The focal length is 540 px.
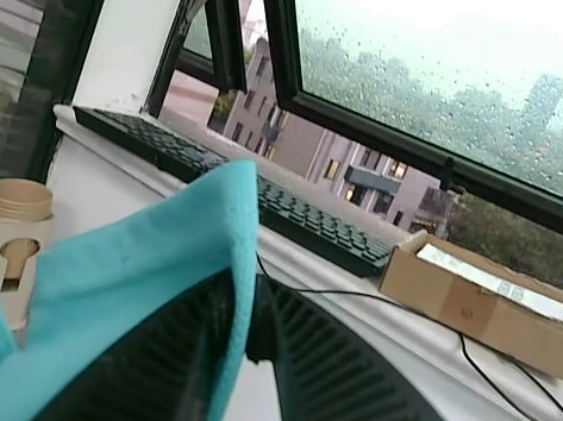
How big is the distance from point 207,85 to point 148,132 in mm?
606

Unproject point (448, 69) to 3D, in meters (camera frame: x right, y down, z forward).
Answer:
(0.285, -0.242, 0.897)

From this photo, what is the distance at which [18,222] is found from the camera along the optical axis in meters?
0.650

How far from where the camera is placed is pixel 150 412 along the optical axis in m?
0.087

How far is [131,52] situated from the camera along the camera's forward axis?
33.12 inches

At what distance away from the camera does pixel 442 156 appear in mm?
999

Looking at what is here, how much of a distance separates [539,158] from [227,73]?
67.5 cm

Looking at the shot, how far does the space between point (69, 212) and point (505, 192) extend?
0.712m

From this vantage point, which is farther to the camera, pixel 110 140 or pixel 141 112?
pixel 141 112

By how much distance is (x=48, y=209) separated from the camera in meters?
0.676

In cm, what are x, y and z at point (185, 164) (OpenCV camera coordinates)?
(-11.1, -5.3, 62.5)

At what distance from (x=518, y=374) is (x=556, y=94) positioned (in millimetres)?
501

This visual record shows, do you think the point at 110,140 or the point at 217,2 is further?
the point at 217,2

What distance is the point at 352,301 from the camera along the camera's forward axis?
533 mm

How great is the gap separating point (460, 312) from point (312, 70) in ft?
2.402

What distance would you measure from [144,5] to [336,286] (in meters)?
0.544

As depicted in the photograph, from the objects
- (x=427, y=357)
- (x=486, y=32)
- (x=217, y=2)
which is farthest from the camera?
(x=217, y=2)

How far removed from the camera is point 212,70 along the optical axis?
3.987 feet

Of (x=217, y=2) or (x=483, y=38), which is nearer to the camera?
(x=483, y=38)

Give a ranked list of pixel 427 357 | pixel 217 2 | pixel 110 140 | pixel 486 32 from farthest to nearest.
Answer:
pixel 217 2 → pixel 486 32 → pixel 110 140 → pixel 427 357

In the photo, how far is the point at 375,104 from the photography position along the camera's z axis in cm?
105.8

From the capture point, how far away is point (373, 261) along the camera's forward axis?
548 millimetres

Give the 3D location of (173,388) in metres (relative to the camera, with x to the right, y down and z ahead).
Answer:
(-0.018, 0.030, 0.092)
